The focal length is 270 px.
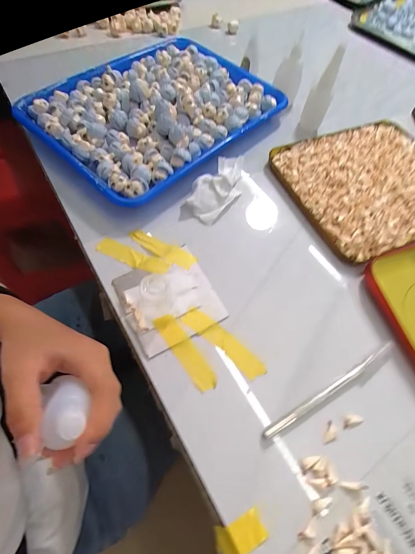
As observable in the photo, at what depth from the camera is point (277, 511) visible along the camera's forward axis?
208 millimetres

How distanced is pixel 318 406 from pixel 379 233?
0.215 m

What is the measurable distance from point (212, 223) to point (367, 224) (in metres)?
0.187

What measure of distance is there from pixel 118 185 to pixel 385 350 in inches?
13.05

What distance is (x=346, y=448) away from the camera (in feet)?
0.757

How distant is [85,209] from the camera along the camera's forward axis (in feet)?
1.060

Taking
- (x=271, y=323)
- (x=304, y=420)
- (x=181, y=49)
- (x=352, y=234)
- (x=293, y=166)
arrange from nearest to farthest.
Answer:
(x=304, y=420)
(x=271, y=323)
(x=352, y=234)
(x=293, y=166)
(x=181, y=49)

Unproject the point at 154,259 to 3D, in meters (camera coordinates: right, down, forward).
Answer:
(-0.058, -0.019, 0.300)

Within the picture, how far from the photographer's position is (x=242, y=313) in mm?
278

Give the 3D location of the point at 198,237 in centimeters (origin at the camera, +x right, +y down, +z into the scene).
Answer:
(-1.1, -4.8, 33.0)

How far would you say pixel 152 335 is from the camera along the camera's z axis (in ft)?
0.855

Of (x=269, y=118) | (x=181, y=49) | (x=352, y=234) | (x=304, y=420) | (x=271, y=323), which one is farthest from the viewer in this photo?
(x=181, y=49)

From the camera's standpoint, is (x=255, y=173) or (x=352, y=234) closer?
(x=352, y=234)

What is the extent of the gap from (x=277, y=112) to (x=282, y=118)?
0.019 meters

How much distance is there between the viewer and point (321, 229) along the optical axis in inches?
12.96

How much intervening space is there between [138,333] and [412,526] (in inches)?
10.63

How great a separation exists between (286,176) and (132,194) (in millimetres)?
205

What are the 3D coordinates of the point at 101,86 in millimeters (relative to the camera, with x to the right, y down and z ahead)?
(-155, -279, 397)

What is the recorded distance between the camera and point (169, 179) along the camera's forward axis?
333 mm

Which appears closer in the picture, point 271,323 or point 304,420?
point 304,420

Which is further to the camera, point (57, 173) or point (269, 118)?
point (269, 118)

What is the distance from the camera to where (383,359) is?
0.868 feet

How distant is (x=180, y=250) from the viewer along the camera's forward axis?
0.305 m
